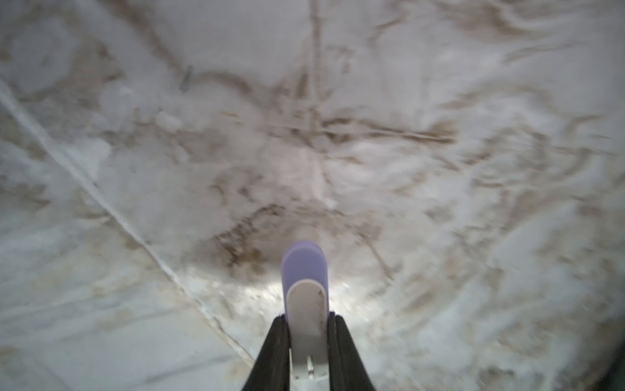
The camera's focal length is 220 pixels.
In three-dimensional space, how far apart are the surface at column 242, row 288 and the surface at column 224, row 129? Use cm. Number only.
7.8

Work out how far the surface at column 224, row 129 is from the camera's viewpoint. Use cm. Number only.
10.5

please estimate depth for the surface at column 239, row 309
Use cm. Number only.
12.2

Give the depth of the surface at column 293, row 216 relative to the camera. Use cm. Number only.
11.7

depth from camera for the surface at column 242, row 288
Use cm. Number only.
12.0

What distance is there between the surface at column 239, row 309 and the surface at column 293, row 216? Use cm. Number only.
5.7

